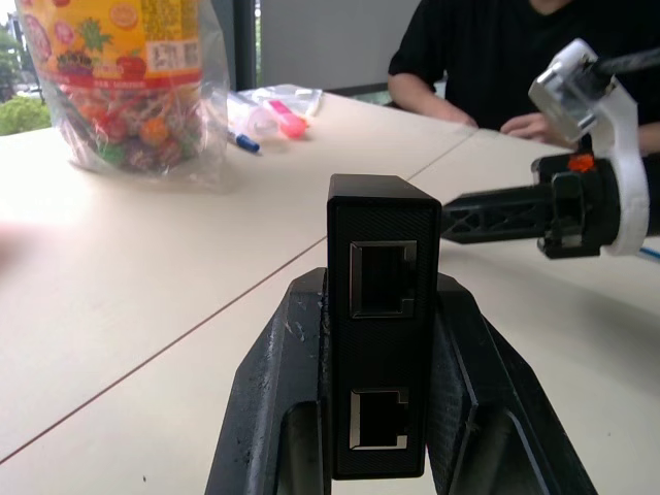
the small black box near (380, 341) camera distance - 7.4 centimeters
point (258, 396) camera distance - 6.1 centimeters
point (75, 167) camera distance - 37.4 centimeters
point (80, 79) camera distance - 31.8 centimeters
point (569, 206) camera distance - 20.4 centimeters
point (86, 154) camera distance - 35.9 centimeters
